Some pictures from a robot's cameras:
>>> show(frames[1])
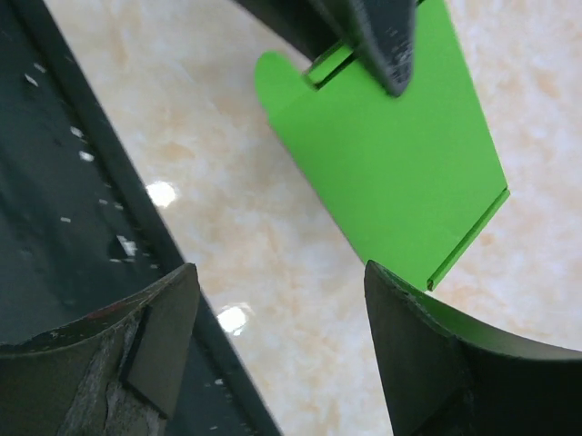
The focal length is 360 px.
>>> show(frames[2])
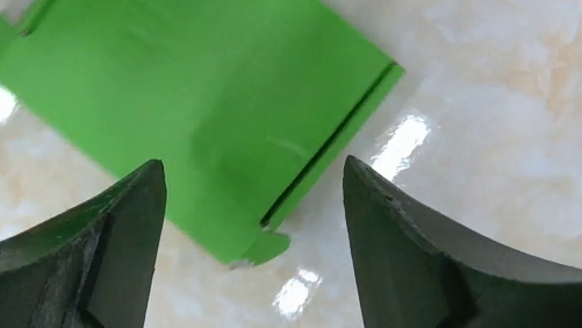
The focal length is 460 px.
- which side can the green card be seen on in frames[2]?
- left
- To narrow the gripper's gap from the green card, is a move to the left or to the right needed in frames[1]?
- right
